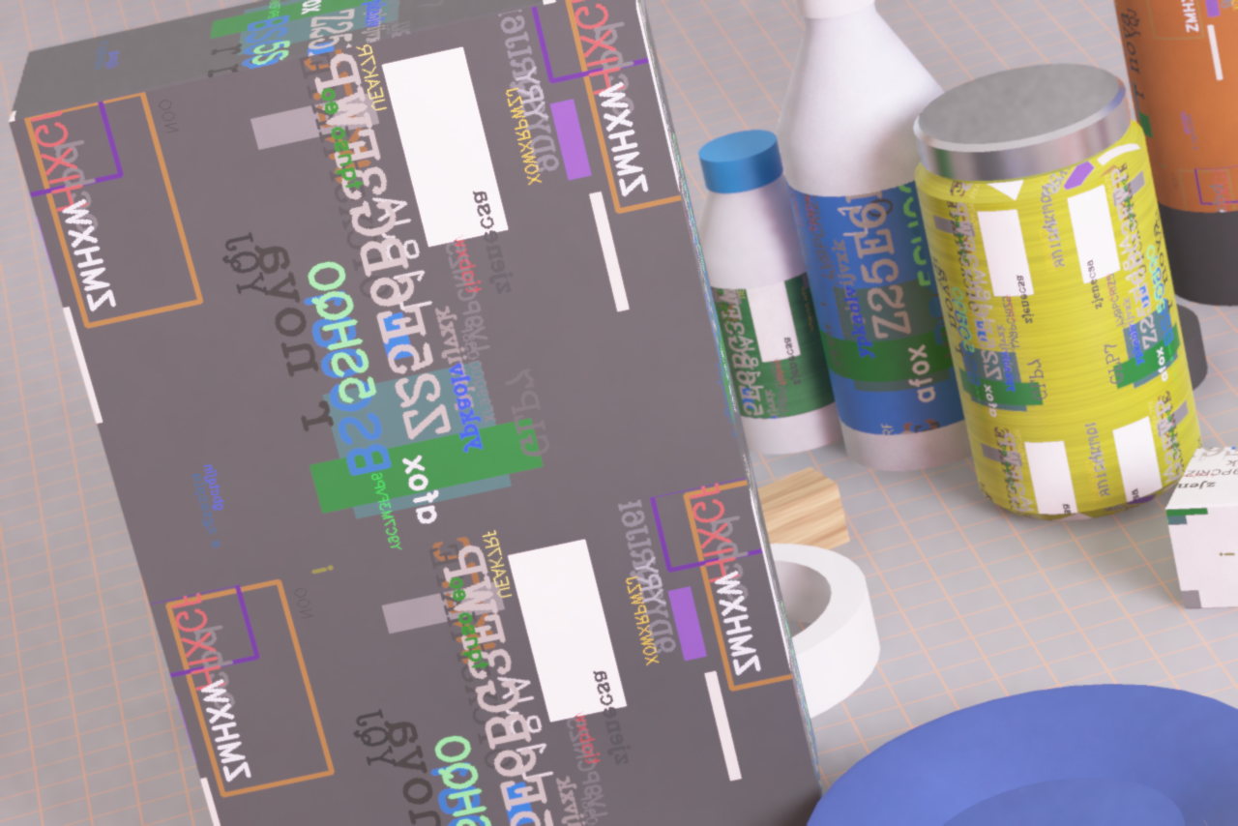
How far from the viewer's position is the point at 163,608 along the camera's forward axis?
4.780ft

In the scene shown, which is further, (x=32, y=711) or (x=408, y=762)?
(x=32, y=711)

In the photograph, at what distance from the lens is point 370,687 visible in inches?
57.85

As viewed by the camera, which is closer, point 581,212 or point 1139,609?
point 581,212

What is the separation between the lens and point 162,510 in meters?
1.444

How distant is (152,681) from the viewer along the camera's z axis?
67.22 inches

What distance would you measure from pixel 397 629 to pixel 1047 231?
0.293 meters

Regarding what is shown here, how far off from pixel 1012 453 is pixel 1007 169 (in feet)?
0.360

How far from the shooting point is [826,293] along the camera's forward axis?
1713mm

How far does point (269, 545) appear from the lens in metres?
1.449

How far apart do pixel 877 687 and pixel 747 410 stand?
215 millimetres

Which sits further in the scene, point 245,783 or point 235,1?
point 235,1

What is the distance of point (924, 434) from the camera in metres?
1.721

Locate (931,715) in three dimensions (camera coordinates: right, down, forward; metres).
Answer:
(0.104, 0.101, 1.550)

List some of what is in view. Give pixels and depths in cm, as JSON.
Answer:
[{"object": "jar", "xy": [1056, 291], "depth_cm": 161.7}]

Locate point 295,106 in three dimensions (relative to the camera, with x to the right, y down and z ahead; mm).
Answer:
(-97, -91, 1392)

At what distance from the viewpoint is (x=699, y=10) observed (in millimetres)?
2263

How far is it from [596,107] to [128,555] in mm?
483
